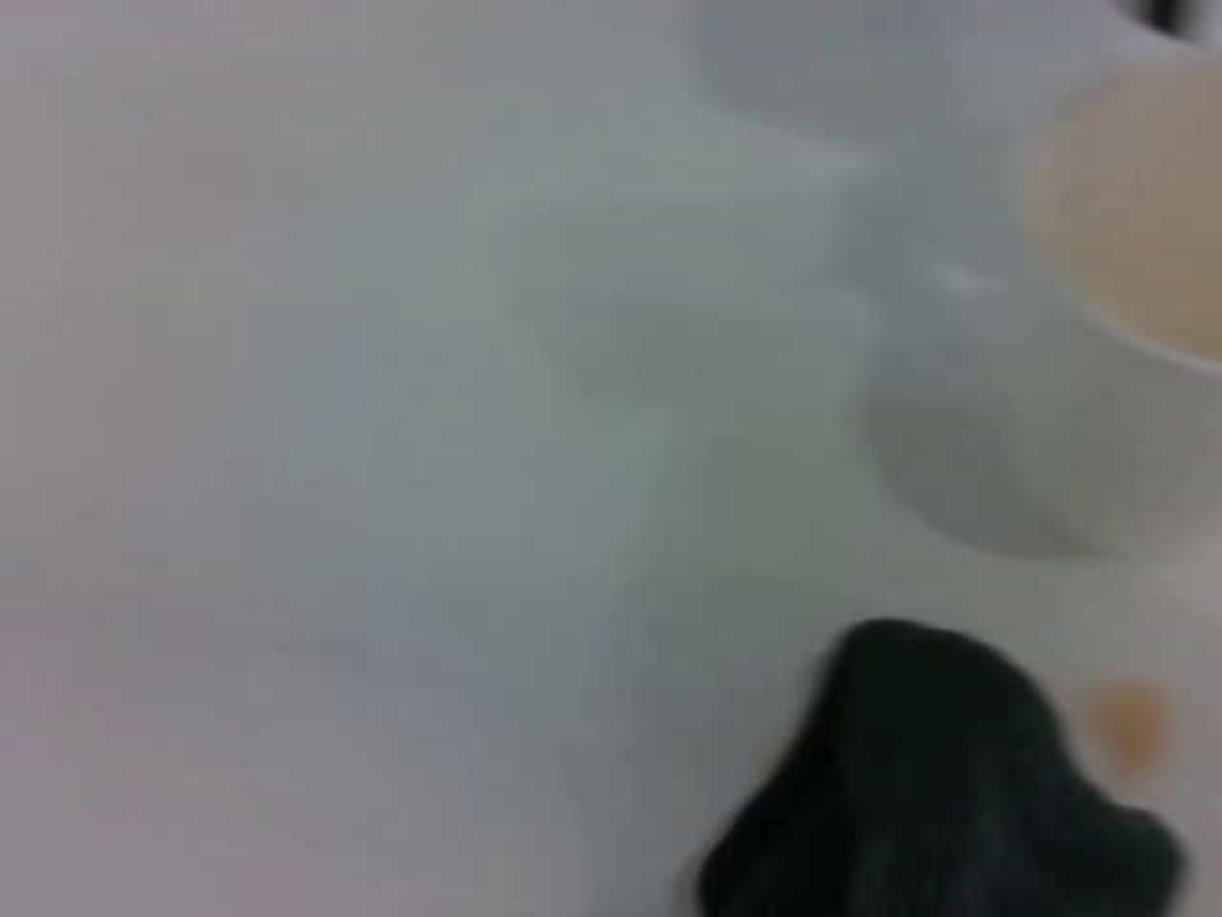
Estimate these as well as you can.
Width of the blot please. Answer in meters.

0.016 m

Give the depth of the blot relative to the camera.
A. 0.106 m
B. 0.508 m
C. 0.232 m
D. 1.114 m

C.

